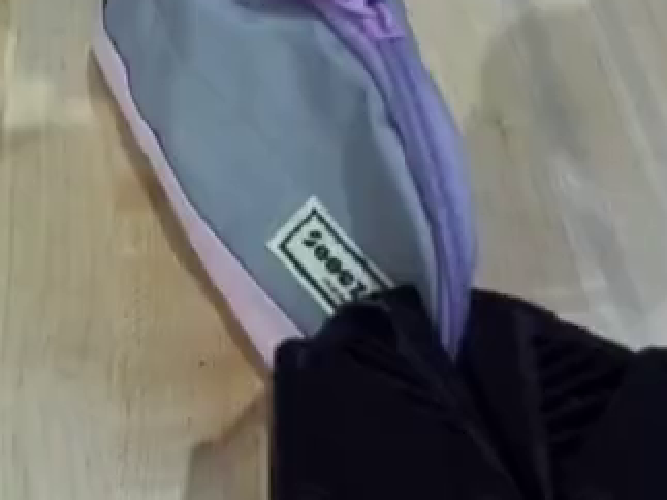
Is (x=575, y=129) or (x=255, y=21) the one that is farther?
(x=575, y=129)

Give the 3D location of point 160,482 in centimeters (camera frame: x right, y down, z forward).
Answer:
(-5.4, 7.2, 22.8)

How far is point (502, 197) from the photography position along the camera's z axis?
320 mm

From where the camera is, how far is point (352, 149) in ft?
0.654

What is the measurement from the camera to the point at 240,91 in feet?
0.688

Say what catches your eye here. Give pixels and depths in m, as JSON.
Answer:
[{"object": "sewn label", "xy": [325, 259], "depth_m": 0.206}]

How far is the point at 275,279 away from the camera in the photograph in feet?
0.693

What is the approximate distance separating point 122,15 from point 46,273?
9.0cm

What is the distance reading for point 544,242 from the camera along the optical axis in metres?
0.314

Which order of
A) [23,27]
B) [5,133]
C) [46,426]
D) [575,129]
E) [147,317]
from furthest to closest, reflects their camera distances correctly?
[575,129], [23,27], [5,133], [147,317], [46,426]

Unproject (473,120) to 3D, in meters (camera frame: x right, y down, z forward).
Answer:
(0.061, -0.057, 0.338)

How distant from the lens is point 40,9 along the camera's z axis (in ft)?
1.006

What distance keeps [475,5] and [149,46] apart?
20.7cm

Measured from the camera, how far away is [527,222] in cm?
31.7

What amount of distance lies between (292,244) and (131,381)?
0.077m

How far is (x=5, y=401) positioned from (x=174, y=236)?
82mm

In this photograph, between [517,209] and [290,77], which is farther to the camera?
[517,209]

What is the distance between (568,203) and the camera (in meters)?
0.328
